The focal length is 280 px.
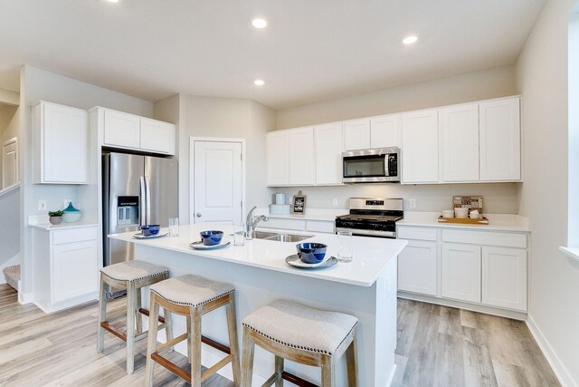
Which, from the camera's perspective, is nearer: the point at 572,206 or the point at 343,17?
the point at 572,206

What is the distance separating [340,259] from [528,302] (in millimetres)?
2385

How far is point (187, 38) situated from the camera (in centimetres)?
265

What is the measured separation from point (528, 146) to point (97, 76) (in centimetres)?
491

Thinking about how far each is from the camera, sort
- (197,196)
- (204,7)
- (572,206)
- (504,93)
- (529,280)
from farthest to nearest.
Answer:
(197,196), (504,93), (529,280), (204,7), (572,206)

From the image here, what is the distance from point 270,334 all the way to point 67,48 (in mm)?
3385

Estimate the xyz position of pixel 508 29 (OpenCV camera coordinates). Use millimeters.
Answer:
(1984, -1481, 2496)

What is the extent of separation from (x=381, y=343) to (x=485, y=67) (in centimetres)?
340

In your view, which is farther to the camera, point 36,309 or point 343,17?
point 36,309

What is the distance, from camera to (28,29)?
247 cm

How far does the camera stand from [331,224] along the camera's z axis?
3.79m

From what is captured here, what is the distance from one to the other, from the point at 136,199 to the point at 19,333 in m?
1.66

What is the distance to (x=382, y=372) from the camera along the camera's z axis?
5.28ft

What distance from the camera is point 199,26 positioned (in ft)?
8.07

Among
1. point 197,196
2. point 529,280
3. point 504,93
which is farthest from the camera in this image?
point 197,196

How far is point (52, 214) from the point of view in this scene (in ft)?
10.3

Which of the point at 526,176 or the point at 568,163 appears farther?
the point at 526,176

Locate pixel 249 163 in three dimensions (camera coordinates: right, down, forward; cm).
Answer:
(-64, -48, 440)

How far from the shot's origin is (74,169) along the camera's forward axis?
3.33 meters

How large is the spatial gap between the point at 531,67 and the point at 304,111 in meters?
2.95

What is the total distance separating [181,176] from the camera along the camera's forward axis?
412 centimetres

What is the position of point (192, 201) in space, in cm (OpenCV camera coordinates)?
(-146, 12, 414)

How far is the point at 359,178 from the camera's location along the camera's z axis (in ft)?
12.4
